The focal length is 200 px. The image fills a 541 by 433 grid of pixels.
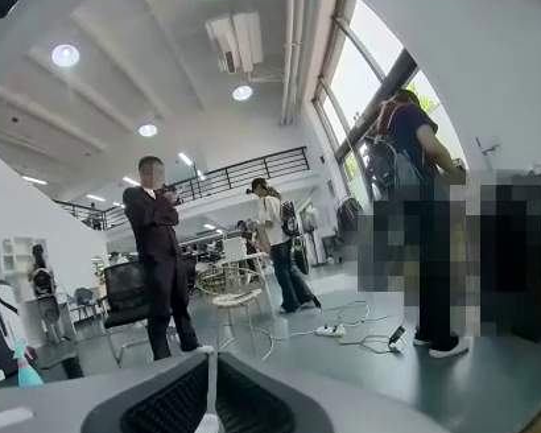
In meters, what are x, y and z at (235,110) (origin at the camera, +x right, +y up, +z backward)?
(-0.930, 3.313, -5.987)

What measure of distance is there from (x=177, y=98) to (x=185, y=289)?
19.286 feet

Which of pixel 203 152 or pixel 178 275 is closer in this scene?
pixel 178 275

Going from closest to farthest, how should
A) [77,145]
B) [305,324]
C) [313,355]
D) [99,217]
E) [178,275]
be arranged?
[313,355], [178,275], [305,324], [77,145], [99,217]

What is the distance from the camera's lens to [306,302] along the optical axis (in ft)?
7.426

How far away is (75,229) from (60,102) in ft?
11.430

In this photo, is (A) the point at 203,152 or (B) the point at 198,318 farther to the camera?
(A) the point at 203,152

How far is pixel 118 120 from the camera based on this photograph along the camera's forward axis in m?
4.617

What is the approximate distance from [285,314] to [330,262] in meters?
3.100

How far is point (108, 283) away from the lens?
1.506 meters

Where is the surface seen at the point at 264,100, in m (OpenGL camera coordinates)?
(-0.040, 3.520, -5.973)

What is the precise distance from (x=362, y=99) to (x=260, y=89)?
3048 millimetres

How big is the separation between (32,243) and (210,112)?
5.839m

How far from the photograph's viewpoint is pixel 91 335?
5.816 ft

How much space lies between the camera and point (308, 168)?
5871 millimetres

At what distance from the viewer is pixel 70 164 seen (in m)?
4.775

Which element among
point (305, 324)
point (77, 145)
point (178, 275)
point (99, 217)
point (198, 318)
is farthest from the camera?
point (99, 217)

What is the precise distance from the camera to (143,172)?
1353 mm

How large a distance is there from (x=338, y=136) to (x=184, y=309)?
4828 mm

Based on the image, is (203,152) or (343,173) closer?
(343,173)

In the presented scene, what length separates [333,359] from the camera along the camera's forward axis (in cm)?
105.9

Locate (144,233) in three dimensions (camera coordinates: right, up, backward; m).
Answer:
(-0.838, -0.087, -1.164)

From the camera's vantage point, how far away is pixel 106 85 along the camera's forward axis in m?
3.643
